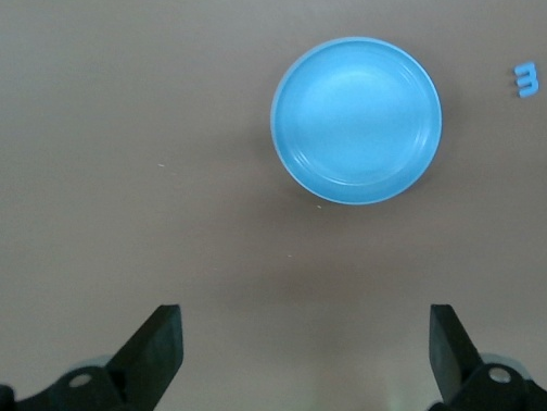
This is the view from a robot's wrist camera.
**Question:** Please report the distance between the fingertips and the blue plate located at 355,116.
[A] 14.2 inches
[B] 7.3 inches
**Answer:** [A]

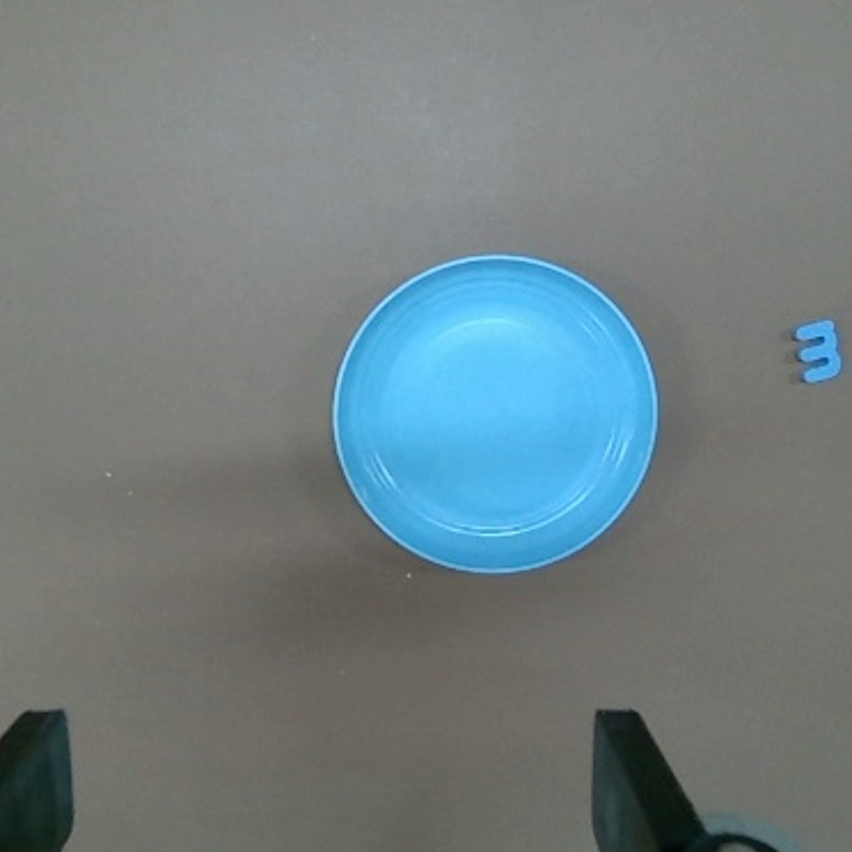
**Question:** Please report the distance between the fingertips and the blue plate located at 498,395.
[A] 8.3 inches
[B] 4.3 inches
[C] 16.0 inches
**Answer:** [C]

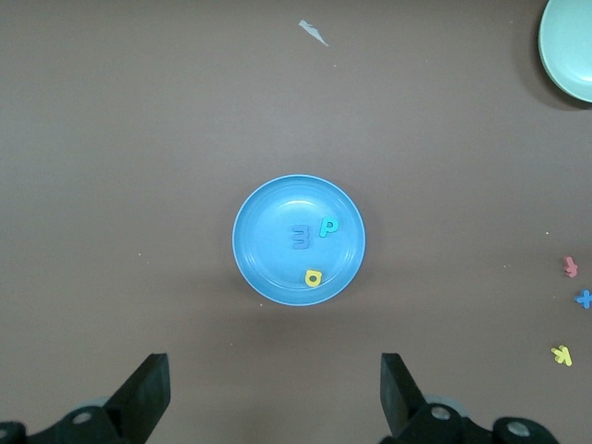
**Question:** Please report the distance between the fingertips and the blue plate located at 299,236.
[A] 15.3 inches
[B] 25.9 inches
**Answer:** [A]

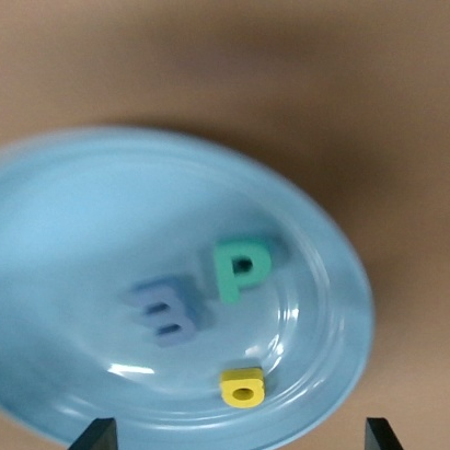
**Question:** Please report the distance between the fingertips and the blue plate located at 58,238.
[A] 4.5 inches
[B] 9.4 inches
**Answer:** [A]

